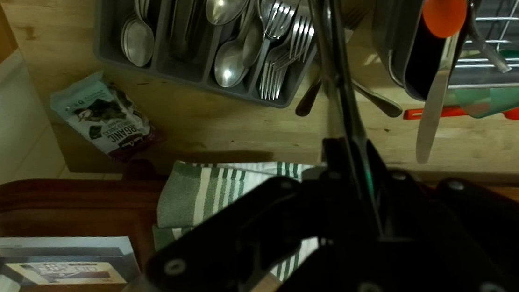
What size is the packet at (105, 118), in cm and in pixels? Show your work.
Real span ~ 12.9 cm
Endpoints: (71, 84), (138, 151)
Span in the image = sqrt((138 - 71)**2 + (151 - 84)**2) = 95 px
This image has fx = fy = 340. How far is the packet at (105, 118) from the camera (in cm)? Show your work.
Depth = focal length * real span / span in the image = 340 * 12.9 / 95 = 46.2 cm
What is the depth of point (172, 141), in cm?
57.3
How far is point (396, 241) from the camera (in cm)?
9.5
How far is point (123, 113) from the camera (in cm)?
47.9
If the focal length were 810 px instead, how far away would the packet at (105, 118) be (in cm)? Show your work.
Depth = focal length * real span / span in the image = 810 * 12.9 / 95 = 110.0 cm
